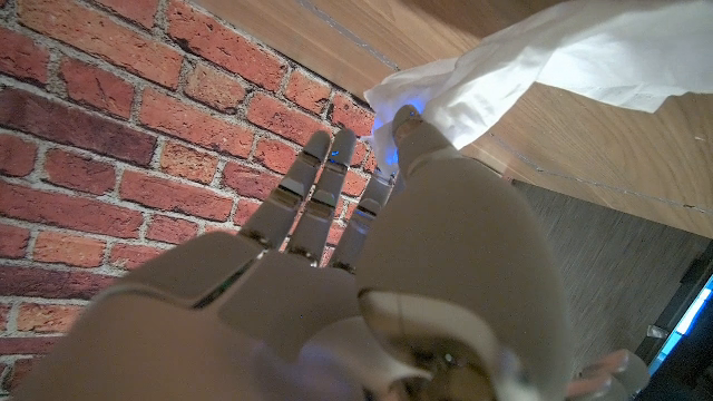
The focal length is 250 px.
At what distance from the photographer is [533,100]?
0.768 ft

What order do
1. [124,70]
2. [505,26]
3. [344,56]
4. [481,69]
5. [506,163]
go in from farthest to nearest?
[506,163], [124,70], [344,56], [505,26], [481,69]

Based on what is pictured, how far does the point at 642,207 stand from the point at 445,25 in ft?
1.715

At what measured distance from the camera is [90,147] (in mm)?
408

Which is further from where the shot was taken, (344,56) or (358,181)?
(358,181)

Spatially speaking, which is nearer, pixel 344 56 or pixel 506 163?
pixel 344 56

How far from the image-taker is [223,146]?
48.8 cm

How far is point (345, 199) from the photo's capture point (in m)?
0.650

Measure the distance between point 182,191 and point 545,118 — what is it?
0.590m

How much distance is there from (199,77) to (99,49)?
0.129m

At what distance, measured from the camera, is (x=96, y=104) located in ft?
1.294

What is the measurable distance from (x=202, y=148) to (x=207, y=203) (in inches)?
4.06

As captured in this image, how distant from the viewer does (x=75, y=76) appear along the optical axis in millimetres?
375

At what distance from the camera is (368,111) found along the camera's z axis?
1.947 ft

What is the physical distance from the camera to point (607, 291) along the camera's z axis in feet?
4.677

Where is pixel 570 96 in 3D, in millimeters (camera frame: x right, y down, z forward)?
(169, -84, 200)

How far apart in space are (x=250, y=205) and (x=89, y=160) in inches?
10.11

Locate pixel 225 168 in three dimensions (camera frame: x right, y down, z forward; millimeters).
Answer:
(-275, -76, 503)

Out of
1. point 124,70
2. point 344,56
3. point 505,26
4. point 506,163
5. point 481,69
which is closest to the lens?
point 481,69

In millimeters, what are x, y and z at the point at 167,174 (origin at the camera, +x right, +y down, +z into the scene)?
(-364, -61, 466)

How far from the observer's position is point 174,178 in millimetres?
473

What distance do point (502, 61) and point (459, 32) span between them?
98mm

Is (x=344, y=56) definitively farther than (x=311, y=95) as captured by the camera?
No
